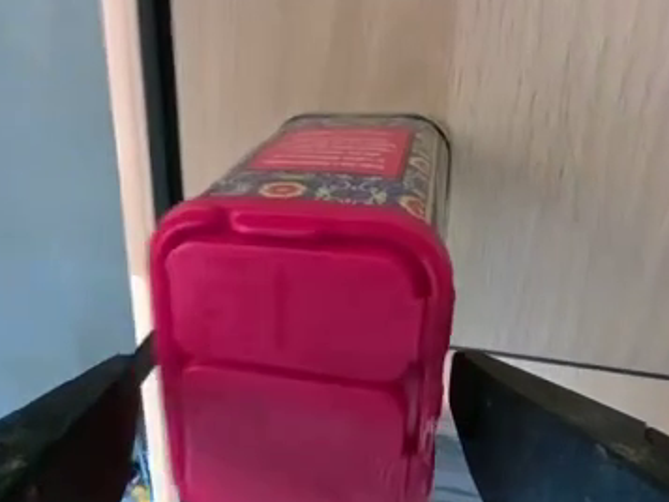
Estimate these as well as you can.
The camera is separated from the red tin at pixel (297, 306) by 8.6 cm.
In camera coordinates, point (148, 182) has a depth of 18.0 cm.
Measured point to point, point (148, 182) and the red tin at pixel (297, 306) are 11.1 cm apart.
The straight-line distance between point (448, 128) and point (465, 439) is 7.8 cm.
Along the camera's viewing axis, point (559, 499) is 7.9 cm out.
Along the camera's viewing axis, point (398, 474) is 9.2 cm out.
